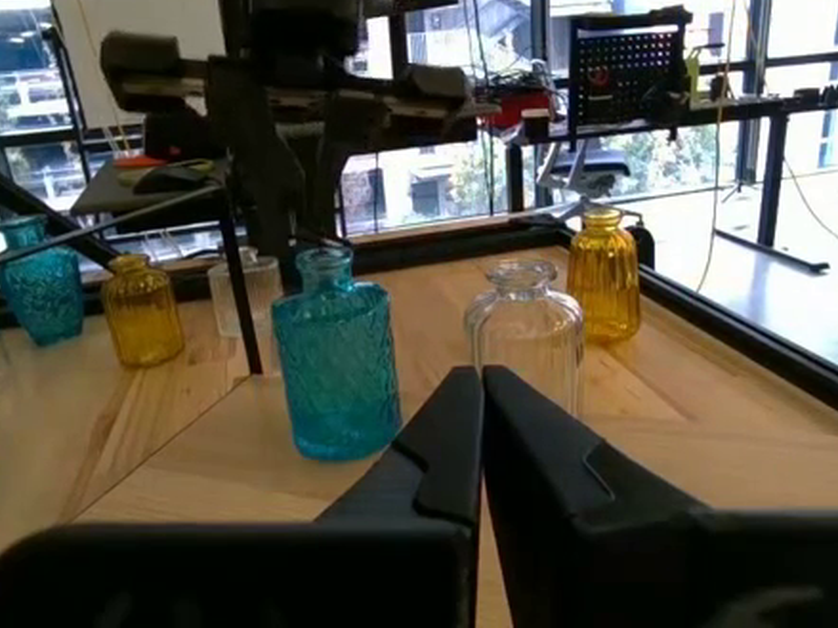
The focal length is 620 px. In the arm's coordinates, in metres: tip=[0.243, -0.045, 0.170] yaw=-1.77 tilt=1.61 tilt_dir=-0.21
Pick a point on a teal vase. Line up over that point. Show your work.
Teal vase: pixel (331, 354)
Going straight down, the gripper lands: below the picture
Error right in the picture ≈ -0.063 m
Error up in the picture ≈ 0.196 m
Picture right, in the arm's axes = (cos(yaw), sin(yaw)) = (cos(-1.77), sin(-1.77)) = (-0.198, -0.980)
Picture up, in the arm's axes = (-sin(yaw), cos(yaw)) = (0.980, -0.198)
Move = error right · picture right + error up · picture up = -0.063 · (-0.198, -0.980) + 0.196 · (0.980, -0.198) = (0.205, 0.023) m
New position = tip + move = (0.243, -0.045) + (0.205, 0.023) = (0.448, -0.022) m
Distance to move = √(0.205² + 0.023²) = 0.206 m
Already lined up (within 0.02 m)? 0.206 ≥ 0.02, so no
